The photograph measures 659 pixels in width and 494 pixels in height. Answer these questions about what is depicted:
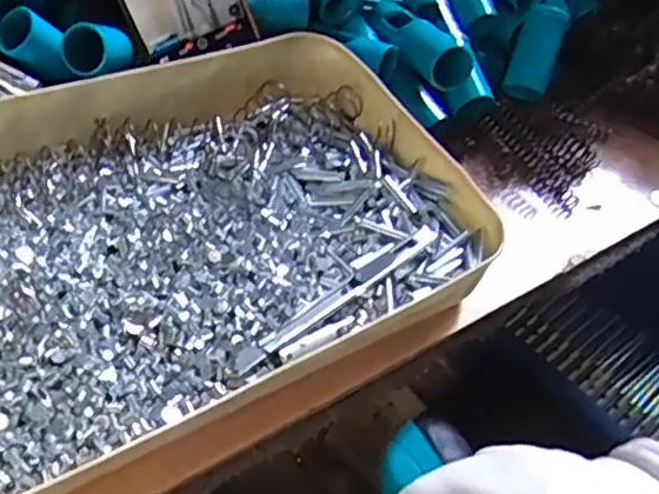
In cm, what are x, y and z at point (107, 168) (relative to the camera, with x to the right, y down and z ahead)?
(-13.5, -4.8, 40.3)

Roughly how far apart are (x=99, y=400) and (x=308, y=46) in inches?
11.32

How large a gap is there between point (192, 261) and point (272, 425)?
0.093m

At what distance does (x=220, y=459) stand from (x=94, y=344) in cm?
8.4

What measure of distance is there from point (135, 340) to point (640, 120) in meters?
0.420

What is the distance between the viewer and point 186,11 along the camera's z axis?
431 mm

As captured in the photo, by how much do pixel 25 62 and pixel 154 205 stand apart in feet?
0.388

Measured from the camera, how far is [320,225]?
39.0 cm

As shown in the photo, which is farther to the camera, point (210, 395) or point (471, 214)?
point (471, 214)

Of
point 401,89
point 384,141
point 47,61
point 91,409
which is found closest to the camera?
point 91,409

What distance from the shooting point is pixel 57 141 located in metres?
0.404

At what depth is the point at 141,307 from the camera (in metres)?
0.319

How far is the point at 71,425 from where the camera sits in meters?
0.278

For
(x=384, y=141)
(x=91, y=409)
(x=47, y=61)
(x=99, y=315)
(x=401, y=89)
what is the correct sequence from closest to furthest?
(x=91, y=409)
(x=99, y=315)
(x=47, y=61)
(x=384, y=141)
(x=401, y=89)

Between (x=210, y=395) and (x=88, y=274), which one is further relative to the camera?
(x=88, y=274)

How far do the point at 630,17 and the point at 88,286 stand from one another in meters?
0.436

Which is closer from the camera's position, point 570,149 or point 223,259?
point 223,259

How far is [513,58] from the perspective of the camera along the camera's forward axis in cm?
51.3

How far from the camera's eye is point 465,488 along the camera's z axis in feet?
0.794

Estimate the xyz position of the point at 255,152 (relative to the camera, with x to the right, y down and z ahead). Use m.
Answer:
(-0.048, -0.061, 0.440)

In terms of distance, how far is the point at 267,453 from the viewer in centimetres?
34.7

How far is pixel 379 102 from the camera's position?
0.444 meters

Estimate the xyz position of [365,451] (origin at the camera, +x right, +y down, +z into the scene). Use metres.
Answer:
(0.043, 0.260, 0.880)
